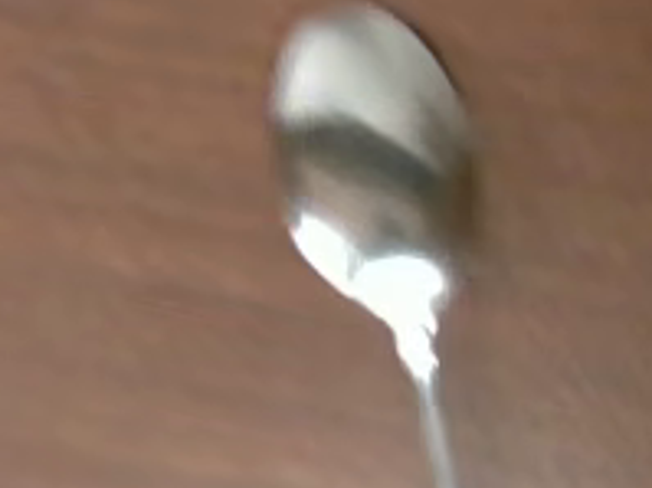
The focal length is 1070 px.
The estimated depth of the point at [473, 447] from the camera is 23.7 cm.
Relative to the camera, the point at [538, 103] sits at a depth of 23.2 cm.
The camera's distance to the point at [466, 247] comes out to 23.3 cm.
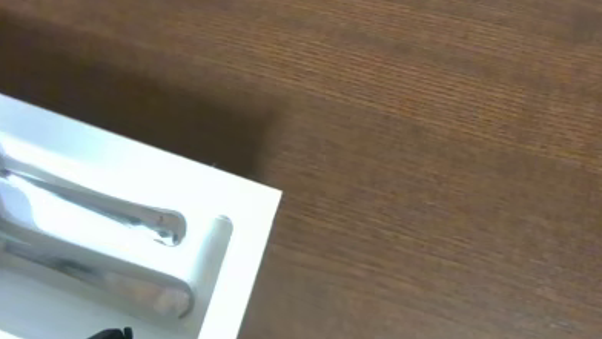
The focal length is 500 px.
The estimated depth of the point at [547, 128] from the camera is 26.7 cm.
Relative to the camera, the point at [263, 152] sits at a depth of 30.3 cm.
The camera's distance to the point at [510, 138] comes out to 27.1 cm.
